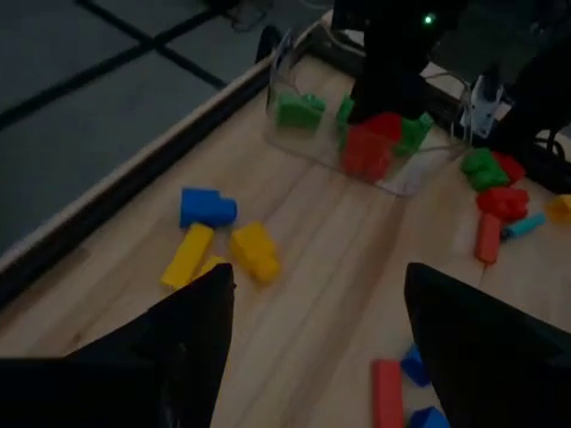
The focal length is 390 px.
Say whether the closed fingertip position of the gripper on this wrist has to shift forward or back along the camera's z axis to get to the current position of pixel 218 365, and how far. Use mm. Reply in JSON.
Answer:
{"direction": "back", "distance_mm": 20}

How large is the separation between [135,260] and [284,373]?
7.12 inches

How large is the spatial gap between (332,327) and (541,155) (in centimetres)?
48.2

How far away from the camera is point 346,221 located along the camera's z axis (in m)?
0.472

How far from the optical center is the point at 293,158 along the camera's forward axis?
0.513 m

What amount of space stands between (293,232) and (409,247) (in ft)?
0.487

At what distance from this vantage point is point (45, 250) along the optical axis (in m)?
0.351

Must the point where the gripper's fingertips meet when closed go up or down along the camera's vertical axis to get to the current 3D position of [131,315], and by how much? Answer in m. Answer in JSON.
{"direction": "down", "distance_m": 0.072}

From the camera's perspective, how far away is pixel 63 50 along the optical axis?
69.73 inches

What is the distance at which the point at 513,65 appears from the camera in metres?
0.719

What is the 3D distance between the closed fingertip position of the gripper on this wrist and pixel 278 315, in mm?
285

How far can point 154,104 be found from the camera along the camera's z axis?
5.589 ft

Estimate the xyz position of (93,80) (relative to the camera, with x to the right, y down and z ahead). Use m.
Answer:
(-0.848, -0.591, 1.704)

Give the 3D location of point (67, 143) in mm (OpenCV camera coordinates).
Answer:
(-834, -270, 1476)

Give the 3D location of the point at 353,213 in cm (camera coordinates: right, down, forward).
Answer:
(8.6, -0.1, 48.2)

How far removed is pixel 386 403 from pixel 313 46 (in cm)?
55.7

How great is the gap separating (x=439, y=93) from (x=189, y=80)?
1455 mm

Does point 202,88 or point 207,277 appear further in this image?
point 202,88

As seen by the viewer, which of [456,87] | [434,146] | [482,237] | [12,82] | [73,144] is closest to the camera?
[482,237]

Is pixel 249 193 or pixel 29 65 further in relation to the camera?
pixel 29 65

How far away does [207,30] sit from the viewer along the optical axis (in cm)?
212.4

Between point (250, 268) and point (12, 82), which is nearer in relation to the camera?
point (250, 268)

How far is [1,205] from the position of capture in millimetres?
1274

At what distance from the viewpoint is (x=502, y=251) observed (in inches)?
19.98

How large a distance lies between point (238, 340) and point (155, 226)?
0.148m

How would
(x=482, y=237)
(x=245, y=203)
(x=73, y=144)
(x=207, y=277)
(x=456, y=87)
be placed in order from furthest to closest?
(x=73, y=144)
(x=456, y=87)
(x=482, y=237)
(x=245, y=203)
(x=207, y=277)

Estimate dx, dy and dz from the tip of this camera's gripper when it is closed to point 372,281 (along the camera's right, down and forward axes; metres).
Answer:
(0.087, 0.056, 0.322)
